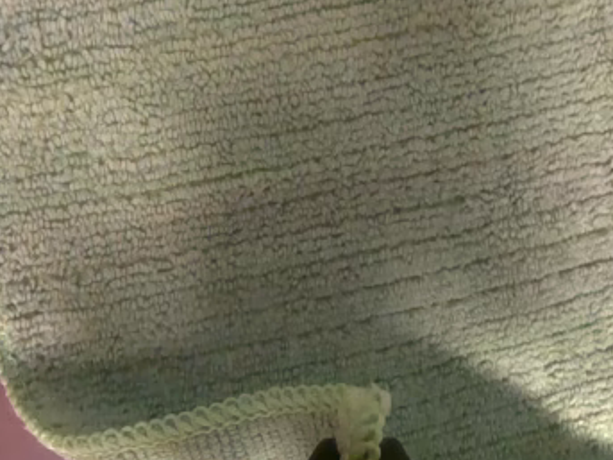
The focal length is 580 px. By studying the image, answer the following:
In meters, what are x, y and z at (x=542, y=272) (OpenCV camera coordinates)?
(0.055, 0.010, 0.132)

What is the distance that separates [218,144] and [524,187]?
0.070 meters

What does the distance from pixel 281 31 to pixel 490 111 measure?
0.163 ft

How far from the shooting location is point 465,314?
0.423 feet

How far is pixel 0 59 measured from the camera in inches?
4.90

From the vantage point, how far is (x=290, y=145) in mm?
130

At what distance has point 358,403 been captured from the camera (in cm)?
11.7

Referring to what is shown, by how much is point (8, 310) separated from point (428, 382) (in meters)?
0.092

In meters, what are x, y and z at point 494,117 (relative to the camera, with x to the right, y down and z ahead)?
(0.043, -0.026, 0.131)

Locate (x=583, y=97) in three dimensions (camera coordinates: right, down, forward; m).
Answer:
(0.065, -0.031, 0.132)

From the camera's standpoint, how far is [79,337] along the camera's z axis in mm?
126

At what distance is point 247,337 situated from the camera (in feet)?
0.416

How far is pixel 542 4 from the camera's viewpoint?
0.425ft

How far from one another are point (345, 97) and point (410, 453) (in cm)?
8.1

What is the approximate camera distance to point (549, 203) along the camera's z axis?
0.132 m

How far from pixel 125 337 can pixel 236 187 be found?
1.57 inches

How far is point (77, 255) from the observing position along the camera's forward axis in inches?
4.95

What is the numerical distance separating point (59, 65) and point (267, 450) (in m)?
0.091
